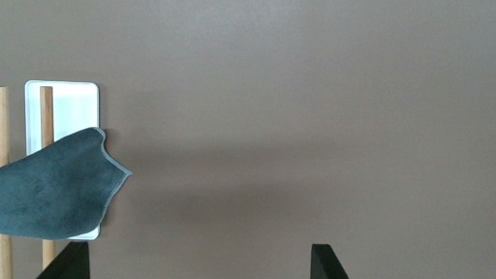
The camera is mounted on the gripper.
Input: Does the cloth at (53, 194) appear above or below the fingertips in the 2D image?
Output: above
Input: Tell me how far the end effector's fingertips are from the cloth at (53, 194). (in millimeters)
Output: 354 millimeters
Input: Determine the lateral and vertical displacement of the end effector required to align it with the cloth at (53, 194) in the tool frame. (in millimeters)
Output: left 200 millimeters, then down 67 millimeters
